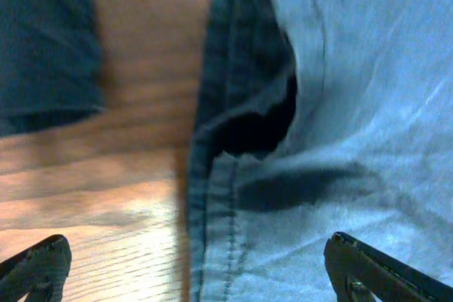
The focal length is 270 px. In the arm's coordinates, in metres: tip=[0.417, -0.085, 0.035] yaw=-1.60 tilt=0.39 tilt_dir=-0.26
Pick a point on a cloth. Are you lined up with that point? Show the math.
Cloth: pixel (346, 166)
Spot straight below the gripper: (187, 209)
Error right in the picture ≈ 0.086 m
Error up in the picture ≈ 0.023 m
Picture right, in the arm's axes = (cos(yaw), sin(yaw)) = (cos(-1.60), sin(-1.60)) = (-0.029, -1.000)
Picture up, in the arm's axes = (-sin(yaw), cos(yaw)) = (1.000, -0.029)
Move = error right × picture right + error up × picture up = 0.086 × (-0.029, -1.000) + 0.023 × (1.000, -0.029) = (0.021, -0.087) m
New position = tip + move = (0.417, -0.085) + (0.021, -0.087) = (0.438, -0.172) m
Distance to move = √(0.021² + (-0.087)²) = 0.089 m
Lined up (within 0.02 m)? 0.089 ≥ 0.02, so no
